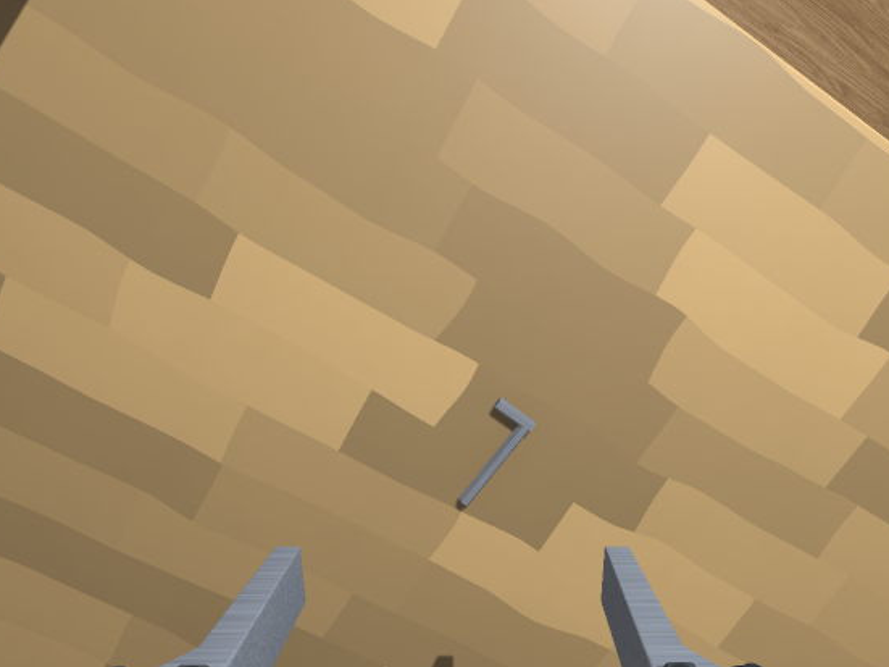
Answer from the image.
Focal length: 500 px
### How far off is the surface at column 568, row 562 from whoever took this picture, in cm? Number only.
27.2

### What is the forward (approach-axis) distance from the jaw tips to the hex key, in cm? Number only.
9.6

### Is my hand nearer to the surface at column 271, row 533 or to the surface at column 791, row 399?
surface at column 271, row 533

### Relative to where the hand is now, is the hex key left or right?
right

